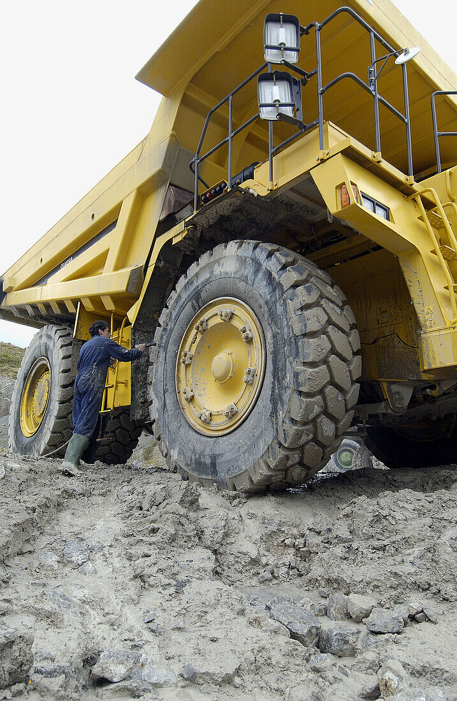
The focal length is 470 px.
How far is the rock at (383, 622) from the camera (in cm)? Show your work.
Opposite edges: (362, 620), (403, 620)
Actual size ≈ 12.7 cm
Size in the image = 403 - 362 = 41 px
Depth = focal length * actual size / size in the image = 470 * 12.7 / 41 = 145.6 cm
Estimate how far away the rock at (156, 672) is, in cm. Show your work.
Opposite edges: (138, 662), (175, 684)
Actual size ≈ 11.5 cm
Size in the image = sqrt((175 - 138)^2 + (684 - 662)^2) = 43 px
Depth = focal length * actual size / size in the image = 470 * 11.5 / 43 = 125.7 cm
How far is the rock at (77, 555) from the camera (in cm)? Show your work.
Opposite edges: (76, 539), (76, 567)
Actual size ≈ 11.8 cm
Size in the image = 567 - 539 = 28 px
Depth = focal length * actual size / size in the image = 470 * 11.8 / 28 = 198.1 cm
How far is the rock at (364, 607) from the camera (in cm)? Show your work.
Opposite edges: (347, 606), (377, 606)
Actual size ≈ 9.9 cm
Size in the image = 377 - 347 = 30 px
Depth = focal length * actual size / size in the image = 470 * 9.9 / 30 = 155.1 cm
